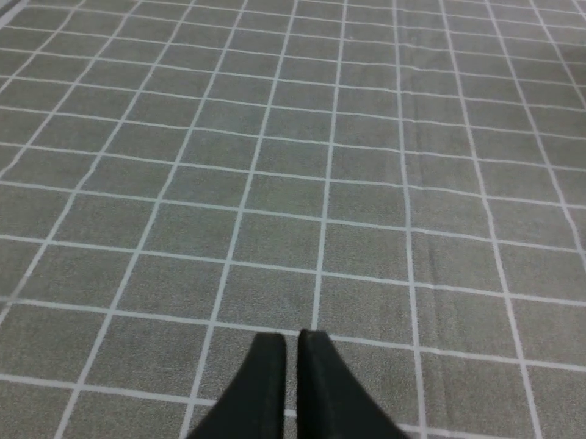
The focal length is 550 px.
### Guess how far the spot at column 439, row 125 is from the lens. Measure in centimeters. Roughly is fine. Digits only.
41

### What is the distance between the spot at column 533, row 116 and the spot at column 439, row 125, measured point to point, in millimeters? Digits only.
78

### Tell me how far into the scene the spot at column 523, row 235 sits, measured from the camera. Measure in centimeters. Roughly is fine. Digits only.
32

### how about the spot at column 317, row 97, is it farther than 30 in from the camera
No

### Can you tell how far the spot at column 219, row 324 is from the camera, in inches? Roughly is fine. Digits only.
10

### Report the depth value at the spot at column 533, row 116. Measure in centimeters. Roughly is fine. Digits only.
43

